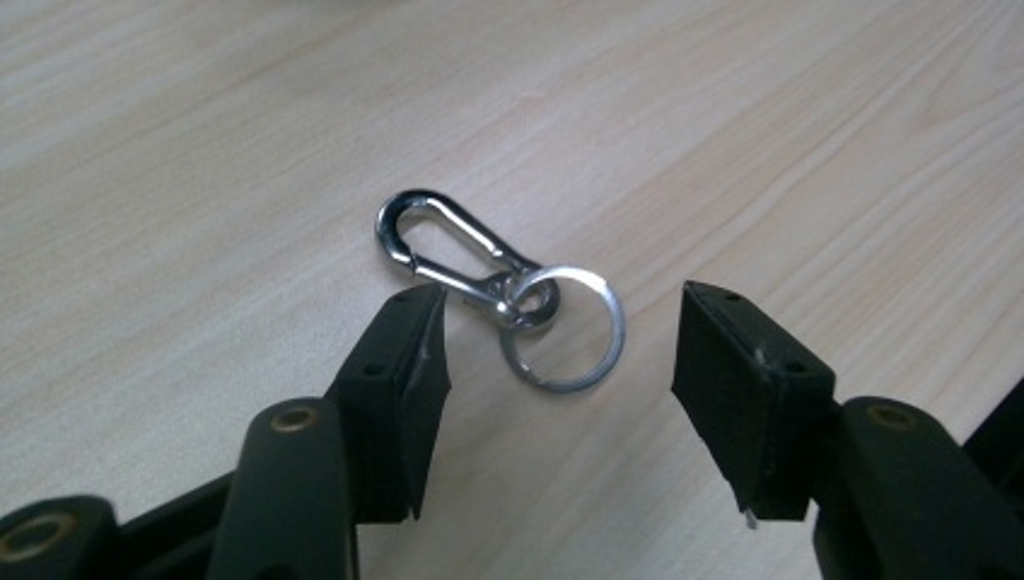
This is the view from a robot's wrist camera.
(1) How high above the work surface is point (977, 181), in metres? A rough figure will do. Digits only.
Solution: 0.00
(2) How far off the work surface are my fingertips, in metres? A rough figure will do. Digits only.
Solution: 0.02
